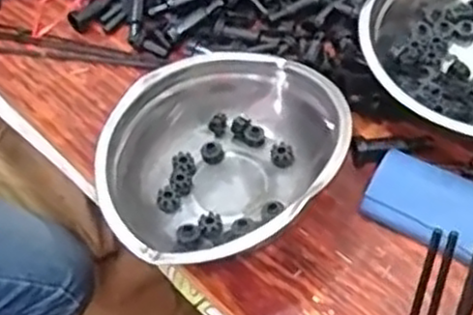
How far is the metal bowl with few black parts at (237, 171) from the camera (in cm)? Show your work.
Endpoints: (93, 158), (345, 158)
Real span ≈ 20.3 cm
Span in pixels = 345 − 93 = 252 px
Focal length ≈ 730 px
Depth = focal length × real span / span in pixels = 730 × 20.3 / 252 = 58.8 cm
